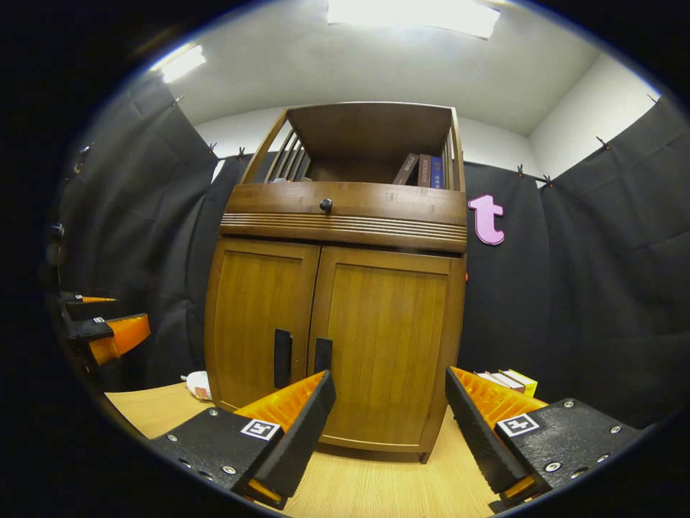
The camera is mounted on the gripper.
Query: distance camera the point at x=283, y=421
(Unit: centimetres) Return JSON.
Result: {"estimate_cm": 8}
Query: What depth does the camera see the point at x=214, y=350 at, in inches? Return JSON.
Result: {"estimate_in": 19}
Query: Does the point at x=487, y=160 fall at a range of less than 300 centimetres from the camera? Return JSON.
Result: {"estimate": true}
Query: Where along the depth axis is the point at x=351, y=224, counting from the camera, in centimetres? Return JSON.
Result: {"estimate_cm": 47}
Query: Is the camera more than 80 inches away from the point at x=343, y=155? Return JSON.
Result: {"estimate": false}
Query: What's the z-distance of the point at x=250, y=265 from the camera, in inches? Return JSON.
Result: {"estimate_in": 20}
